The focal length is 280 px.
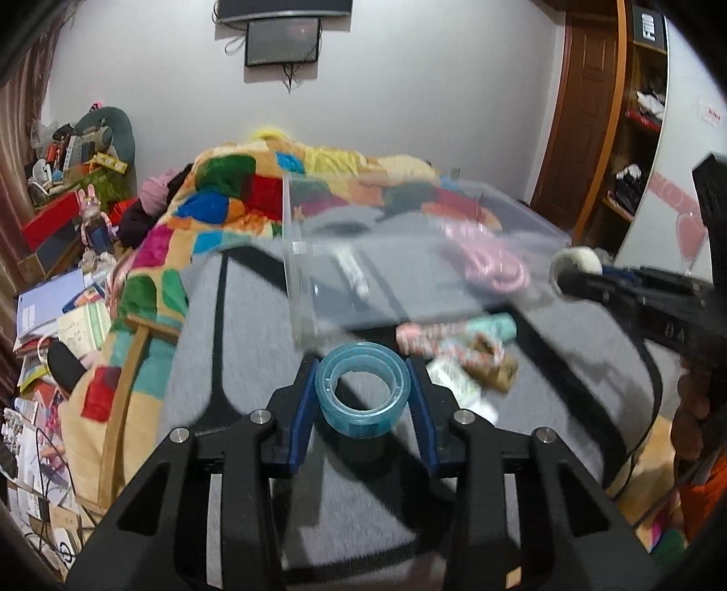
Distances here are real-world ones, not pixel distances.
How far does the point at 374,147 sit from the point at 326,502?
185.6 cm

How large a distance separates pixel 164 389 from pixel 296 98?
5.302ft

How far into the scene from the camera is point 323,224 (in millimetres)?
308

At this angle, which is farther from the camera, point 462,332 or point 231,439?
point 462,332

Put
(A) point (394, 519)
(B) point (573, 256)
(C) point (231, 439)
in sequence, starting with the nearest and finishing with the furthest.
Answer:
1. (C) point (231, 439)
2. (A) point (394, 519)
3. (B) point (573, 256)

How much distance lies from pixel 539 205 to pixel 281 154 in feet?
7.411

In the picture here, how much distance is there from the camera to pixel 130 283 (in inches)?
14.20

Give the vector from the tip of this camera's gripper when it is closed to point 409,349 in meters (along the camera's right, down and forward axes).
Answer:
(0.031, 0.002, 0.053)

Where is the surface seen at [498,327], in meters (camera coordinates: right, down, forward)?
(0.106, 0.026, 0.200)

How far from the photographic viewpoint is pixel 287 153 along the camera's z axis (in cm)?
72.9

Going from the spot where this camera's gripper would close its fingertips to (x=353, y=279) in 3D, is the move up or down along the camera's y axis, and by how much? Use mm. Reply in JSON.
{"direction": "up", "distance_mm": 44}

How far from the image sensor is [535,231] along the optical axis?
25.5cm

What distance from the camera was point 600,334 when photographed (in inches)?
8.35

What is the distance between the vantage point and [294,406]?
0.270 ft

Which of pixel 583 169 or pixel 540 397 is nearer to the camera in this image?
pixel 540 397

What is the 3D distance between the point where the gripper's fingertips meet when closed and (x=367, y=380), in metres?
0.046

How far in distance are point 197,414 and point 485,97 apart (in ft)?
7.315

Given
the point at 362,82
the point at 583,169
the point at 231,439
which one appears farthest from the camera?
the point at 583,169

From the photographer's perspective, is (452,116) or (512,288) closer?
(512,288)

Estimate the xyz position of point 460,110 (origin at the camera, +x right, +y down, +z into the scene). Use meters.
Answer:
(0.669, -1.272, 1.550)

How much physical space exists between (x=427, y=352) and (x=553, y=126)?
2538mm

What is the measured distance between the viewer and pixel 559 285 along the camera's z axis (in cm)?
15.5

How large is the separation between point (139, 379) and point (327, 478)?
283mm

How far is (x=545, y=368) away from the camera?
18.2 centimetres

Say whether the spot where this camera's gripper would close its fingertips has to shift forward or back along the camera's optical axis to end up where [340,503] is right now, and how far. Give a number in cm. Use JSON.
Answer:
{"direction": "back", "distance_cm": 2.1}

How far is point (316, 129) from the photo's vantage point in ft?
4.774

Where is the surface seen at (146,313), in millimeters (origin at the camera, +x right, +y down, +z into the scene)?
(-345, 31, 345)
